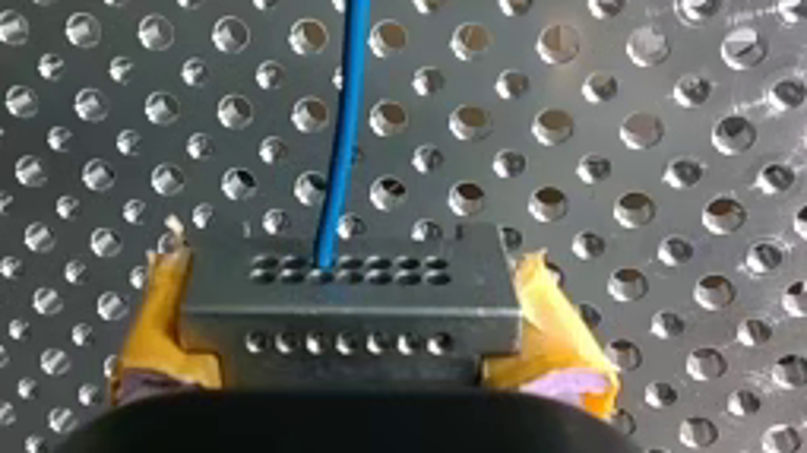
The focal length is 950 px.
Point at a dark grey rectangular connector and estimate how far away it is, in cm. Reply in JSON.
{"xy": [394, 318], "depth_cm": 11.5}
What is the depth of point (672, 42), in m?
0.218
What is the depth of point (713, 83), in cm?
21.8
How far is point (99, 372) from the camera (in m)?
0.282
